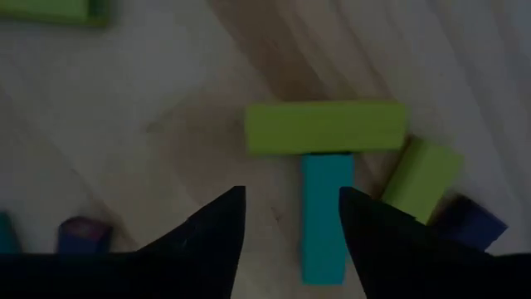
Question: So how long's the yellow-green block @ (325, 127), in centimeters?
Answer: 7.6 centimeters

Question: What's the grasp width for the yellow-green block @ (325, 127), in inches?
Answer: 0.9 inches

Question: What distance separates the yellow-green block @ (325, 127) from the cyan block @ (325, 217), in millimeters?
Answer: 47 millimeters

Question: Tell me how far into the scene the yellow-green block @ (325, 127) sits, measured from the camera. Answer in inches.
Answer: 4.9 inches

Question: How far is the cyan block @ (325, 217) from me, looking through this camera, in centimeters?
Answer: 13.8 centimeters

